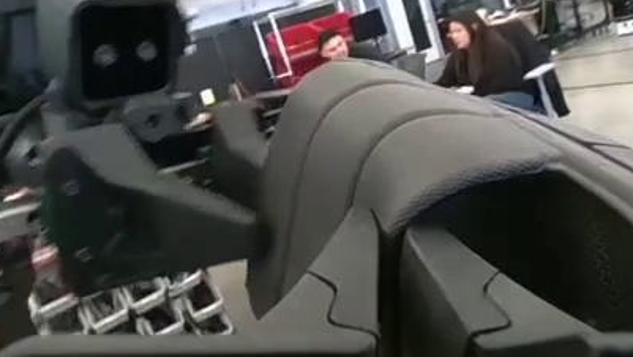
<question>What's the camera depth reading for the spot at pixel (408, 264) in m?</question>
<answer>0.085 meters</answer>
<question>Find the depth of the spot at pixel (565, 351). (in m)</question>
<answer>0.040 meters</answer>
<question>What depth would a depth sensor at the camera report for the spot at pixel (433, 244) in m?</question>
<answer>0.084 meters</answer>
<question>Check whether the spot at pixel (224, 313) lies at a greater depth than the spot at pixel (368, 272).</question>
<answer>yes</answer>
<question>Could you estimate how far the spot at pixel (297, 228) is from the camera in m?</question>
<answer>0.143 meters</answer>
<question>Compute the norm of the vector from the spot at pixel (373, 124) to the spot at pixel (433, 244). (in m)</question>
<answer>0.046 meters</answer>
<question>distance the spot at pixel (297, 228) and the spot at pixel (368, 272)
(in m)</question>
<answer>0.070 meters</answer>
